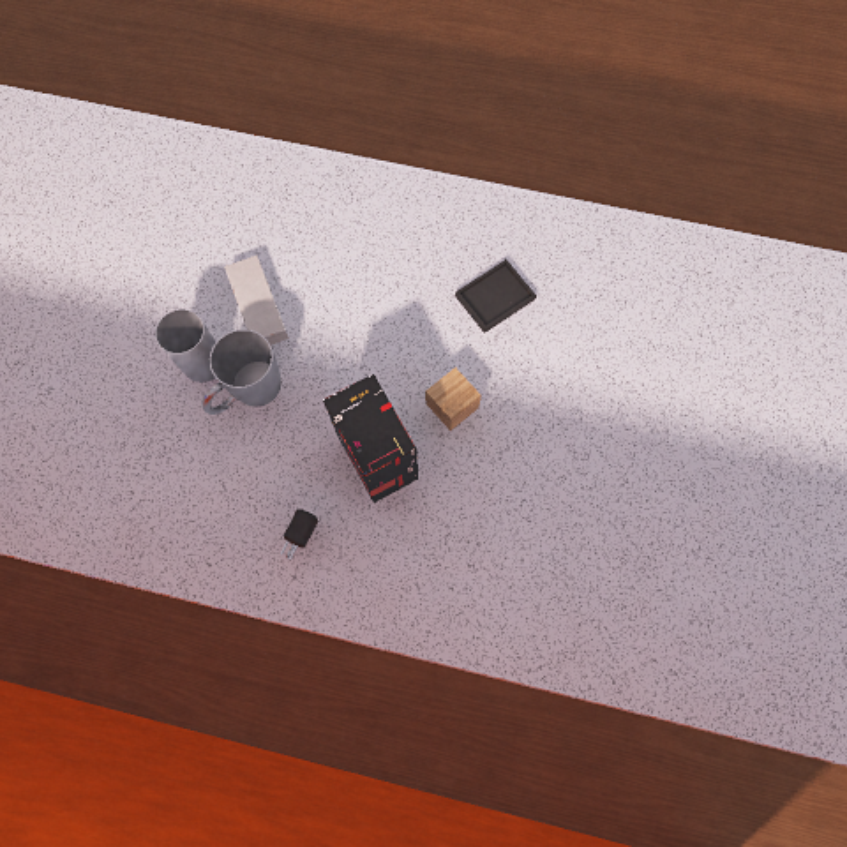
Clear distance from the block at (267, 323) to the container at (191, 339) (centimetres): 4
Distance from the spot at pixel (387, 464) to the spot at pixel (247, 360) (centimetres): 30
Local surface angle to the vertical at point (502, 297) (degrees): 90
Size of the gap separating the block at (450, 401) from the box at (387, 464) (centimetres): 6
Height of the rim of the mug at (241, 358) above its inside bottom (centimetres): 9
